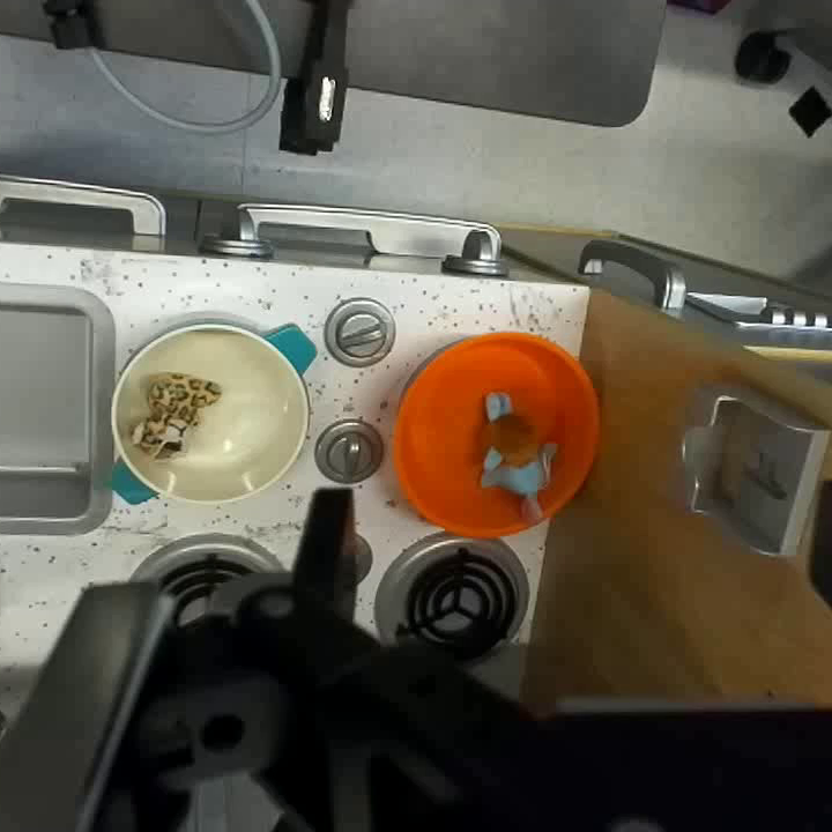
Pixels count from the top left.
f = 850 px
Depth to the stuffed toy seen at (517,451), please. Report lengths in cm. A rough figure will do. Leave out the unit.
65
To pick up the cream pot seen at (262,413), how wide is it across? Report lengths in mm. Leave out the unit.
127
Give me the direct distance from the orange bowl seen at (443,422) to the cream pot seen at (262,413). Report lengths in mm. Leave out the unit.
136
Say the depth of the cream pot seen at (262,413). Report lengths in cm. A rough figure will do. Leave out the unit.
59
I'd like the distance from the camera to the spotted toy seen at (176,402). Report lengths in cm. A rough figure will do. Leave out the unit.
56
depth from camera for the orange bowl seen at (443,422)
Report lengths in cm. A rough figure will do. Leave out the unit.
64
